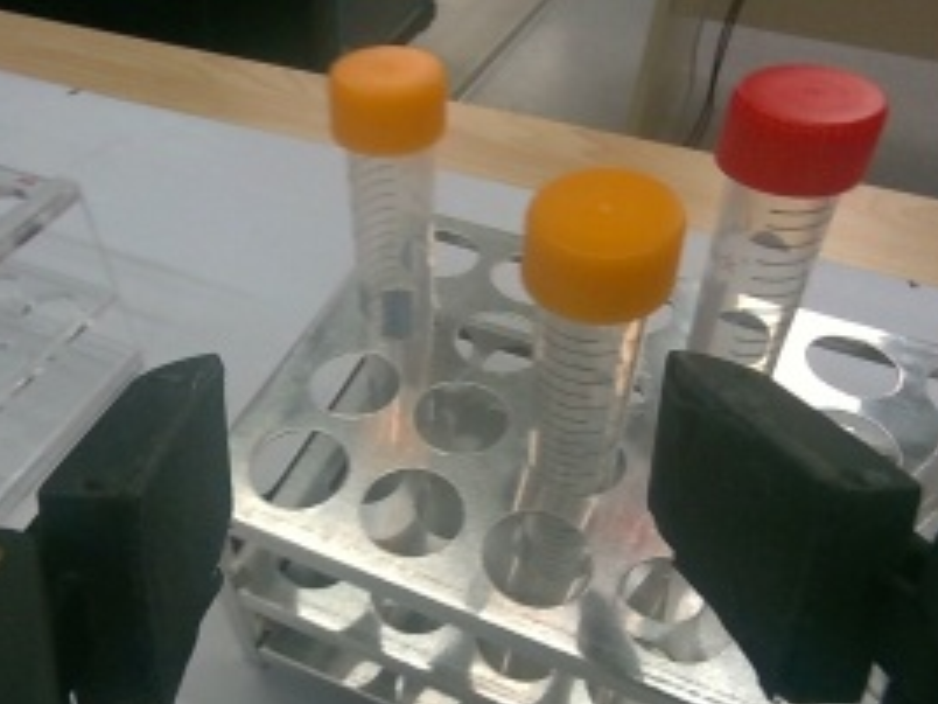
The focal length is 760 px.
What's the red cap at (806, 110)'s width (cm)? 2.0 centimetres
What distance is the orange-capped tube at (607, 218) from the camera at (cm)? 9.9 centimetres
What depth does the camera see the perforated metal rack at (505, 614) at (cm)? 12.4 centimetres
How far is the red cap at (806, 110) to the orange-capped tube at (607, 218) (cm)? 3.4 centimetres
